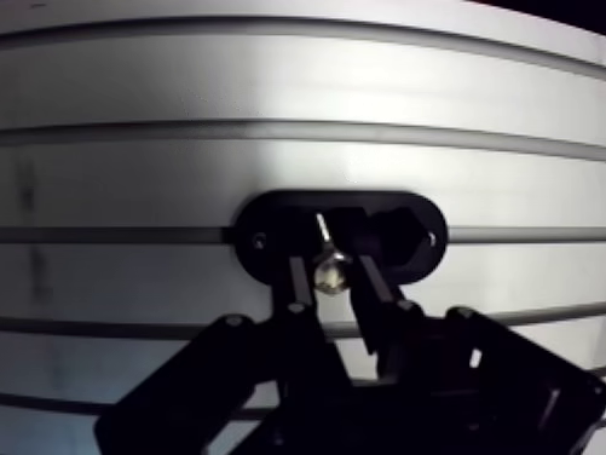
From the viewpoint of this shot, is the bolt at (328, 257) under 9 centimeters away? (Y/N) N
Please compare the spot at (15, 47) and the spot at (537, 304) and say which is nearer to the camera. The closer one is the spot at (15, 47).
How far is the black oval plate at (277, 218) from me, looking through this camera? (Unit: centimetres) The camera is 21.0 centimeters from the black oval plate at (277, 218).
Range to the spot at (99, 65)? (Unit: centimetres) Its depth is about 19.3 centimeters.
